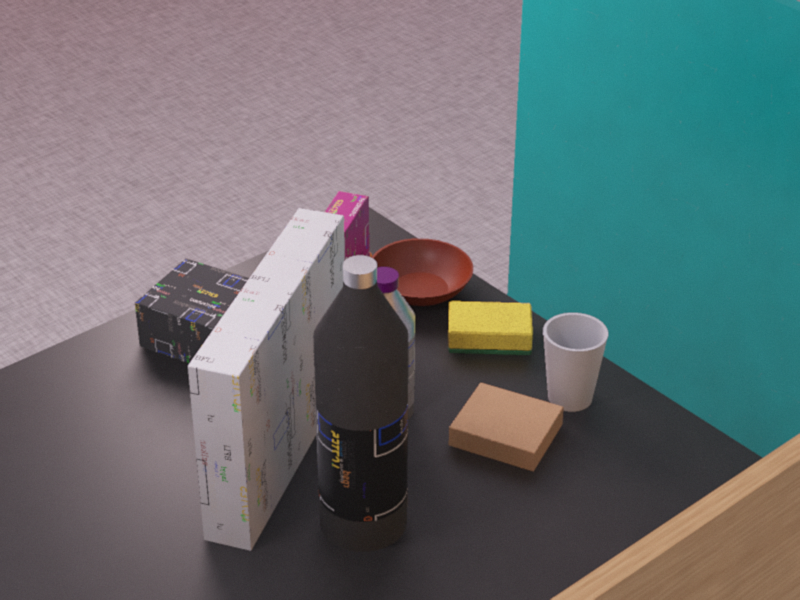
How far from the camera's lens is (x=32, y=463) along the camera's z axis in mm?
1657

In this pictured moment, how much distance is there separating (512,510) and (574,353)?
186 mm

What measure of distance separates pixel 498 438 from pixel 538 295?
70.2 centimetres

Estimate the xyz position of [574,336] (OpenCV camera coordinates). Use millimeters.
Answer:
(192, 40, 1736)

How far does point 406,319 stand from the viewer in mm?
1645

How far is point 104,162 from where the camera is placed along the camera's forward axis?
374.2cm

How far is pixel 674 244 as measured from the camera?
6.768 ft

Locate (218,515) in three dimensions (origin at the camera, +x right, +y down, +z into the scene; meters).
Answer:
(-0.177, 0.210, 1.537)

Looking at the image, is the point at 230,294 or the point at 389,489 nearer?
the point at 389,489

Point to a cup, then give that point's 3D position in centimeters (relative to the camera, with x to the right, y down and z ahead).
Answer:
(573, 358), at (18.5, 6.2, 167.7)

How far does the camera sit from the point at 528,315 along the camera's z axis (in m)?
1.824

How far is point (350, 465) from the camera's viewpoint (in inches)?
58.60

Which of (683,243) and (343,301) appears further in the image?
(683,243)

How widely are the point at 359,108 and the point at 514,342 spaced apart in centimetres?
223.8

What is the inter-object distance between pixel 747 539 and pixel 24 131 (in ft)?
9.619

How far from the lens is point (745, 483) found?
4.033 ft

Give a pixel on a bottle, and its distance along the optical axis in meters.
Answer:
[361,414], 1.451 meters

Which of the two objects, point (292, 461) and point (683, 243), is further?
point (683, 243)

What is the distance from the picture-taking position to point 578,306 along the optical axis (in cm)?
226.8
